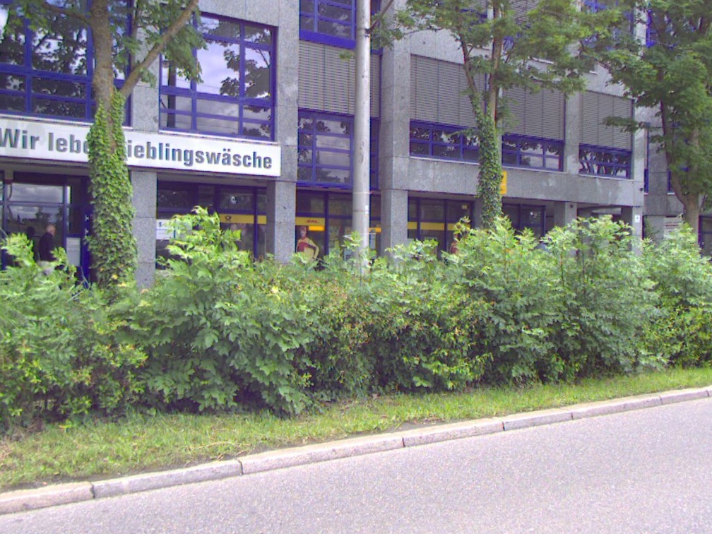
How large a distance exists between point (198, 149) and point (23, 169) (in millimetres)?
4407

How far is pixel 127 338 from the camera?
5409 millimetres

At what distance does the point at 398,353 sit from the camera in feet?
23.1

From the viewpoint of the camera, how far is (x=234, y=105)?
16.5m

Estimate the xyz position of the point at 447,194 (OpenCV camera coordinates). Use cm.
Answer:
(310, -243, 2463)

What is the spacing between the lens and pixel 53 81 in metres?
13.8

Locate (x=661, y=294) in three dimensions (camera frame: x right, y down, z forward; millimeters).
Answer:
(4090, 351, 10027)

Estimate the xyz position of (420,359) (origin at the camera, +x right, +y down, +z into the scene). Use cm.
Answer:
(62, 88, 707)

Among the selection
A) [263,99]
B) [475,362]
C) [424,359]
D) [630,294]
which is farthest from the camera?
[263,99]

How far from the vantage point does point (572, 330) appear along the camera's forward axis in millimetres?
8400

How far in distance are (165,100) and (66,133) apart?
8.29 feet

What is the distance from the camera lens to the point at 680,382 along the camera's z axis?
8451 millimetres

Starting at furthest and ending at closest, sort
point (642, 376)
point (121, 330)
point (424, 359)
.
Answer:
point (642, 376), point (424, 359), point (121, 330)

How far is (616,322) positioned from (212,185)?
505 inches

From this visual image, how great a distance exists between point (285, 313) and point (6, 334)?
226 centimetres

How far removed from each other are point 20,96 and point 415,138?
35.6 feet

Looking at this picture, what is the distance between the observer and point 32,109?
537 inches

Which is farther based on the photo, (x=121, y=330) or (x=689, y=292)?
(x=689, y=292)

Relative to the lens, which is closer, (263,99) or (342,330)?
(342,330)

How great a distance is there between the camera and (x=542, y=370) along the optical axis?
808cm

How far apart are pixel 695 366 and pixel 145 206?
35.9ft

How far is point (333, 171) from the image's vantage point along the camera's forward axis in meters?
18.9

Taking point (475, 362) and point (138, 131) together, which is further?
point (138, 131)
